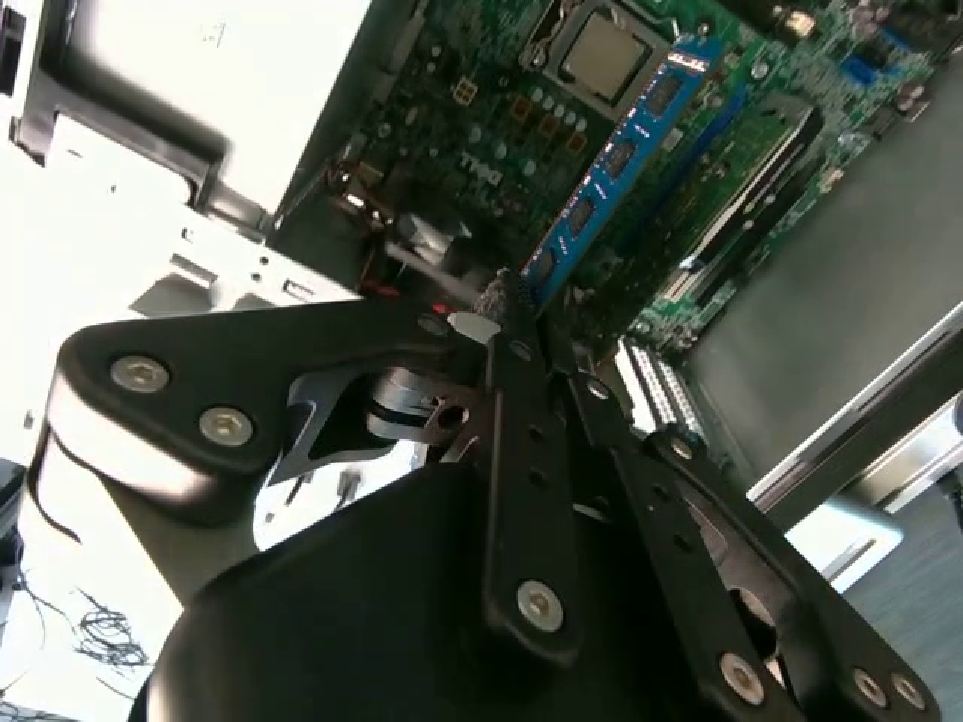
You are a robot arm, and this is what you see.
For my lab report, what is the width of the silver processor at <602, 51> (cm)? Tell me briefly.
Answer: The real-world width of the silver processor at <602, 51> is close to 3cm.
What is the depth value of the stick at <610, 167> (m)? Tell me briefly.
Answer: The camera is separated from the stick at <610, 167> by 0.15m.
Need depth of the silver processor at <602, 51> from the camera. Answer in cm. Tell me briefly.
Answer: Seen from the camera, the silver processor at <602, 51> lies at a depth of 31cm.
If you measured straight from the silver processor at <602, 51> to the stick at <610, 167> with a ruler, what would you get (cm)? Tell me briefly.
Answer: Taking depth into account, the silver processor at <602, 51> and the stick at <610, 167> are 19cm apart.
